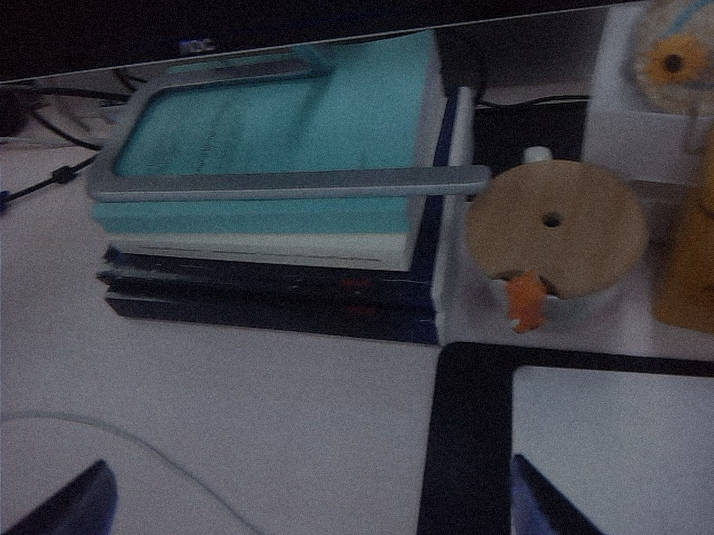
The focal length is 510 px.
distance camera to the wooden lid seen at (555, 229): 0.307 m
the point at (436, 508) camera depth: 0.310 m
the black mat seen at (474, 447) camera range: 0.323 m
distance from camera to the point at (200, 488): 0.355 m
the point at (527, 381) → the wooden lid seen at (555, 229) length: 0.096 m
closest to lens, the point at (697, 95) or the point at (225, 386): the point at (697, 95)
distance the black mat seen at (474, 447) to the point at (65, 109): 0.652 m
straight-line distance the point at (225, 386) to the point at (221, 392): 0.006 m
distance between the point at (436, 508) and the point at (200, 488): 0.165 m
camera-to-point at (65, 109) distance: 0.662 m
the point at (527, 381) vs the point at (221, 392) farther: the point at (221, 392)
